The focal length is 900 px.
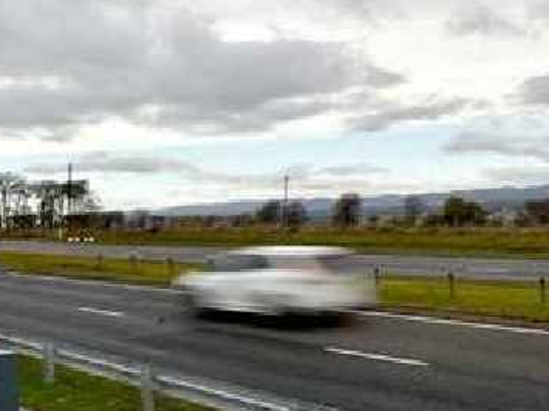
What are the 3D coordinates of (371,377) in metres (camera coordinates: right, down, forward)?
(1.44, 2.56, 13.48)

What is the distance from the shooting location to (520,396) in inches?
478

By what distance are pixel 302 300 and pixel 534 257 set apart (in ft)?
79.9

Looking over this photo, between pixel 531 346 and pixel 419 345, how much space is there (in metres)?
1.90

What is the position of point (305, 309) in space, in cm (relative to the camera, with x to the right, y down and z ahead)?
(66, 226, 1957)

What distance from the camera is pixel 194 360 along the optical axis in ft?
50.9

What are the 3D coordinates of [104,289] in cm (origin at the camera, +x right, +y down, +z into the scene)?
(-557, 276, 2921)

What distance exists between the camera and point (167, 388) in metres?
10.9

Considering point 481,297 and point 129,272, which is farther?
point 129,272

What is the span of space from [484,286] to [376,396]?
1444 centimetres

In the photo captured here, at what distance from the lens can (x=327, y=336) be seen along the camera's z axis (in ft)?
58.9

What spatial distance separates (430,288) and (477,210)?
3924cm

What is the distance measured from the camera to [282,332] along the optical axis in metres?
18.7

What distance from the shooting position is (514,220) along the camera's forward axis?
61024 millimetres

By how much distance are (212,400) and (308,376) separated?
12.7ft

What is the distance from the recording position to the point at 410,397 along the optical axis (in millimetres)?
12143

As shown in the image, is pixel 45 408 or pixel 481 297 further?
pixel 481 297

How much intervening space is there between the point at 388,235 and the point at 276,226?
16851 mm

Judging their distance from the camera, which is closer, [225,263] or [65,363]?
[65,363]

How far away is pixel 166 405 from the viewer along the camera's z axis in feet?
39.0

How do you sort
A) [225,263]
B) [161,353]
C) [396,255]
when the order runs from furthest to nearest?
[396,255] > [225,263] > [161,353]

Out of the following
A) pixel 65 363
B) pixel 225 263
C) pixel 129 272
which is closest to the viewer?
pixel 65 363

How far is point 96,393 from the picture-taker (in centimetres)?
1272
